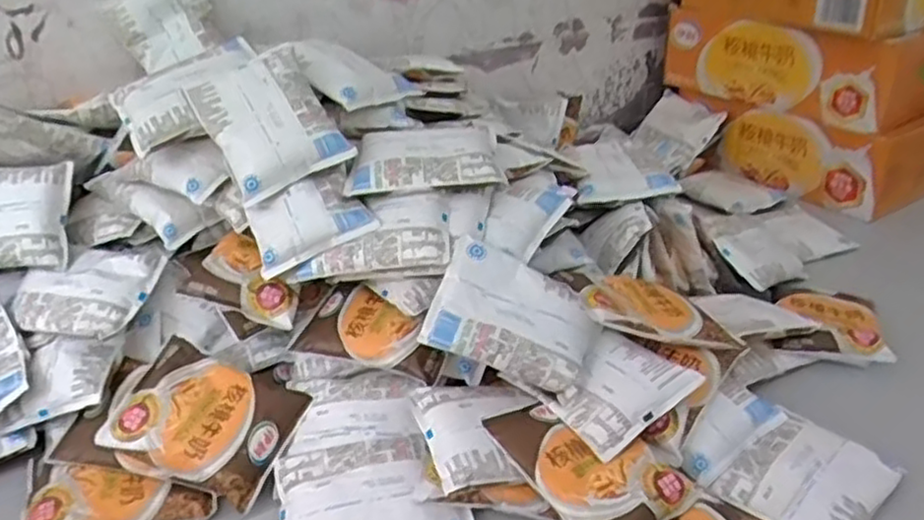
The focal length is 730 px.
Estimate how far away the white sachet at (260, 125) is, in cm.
60.2
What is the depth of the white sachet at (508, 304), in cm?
54.7
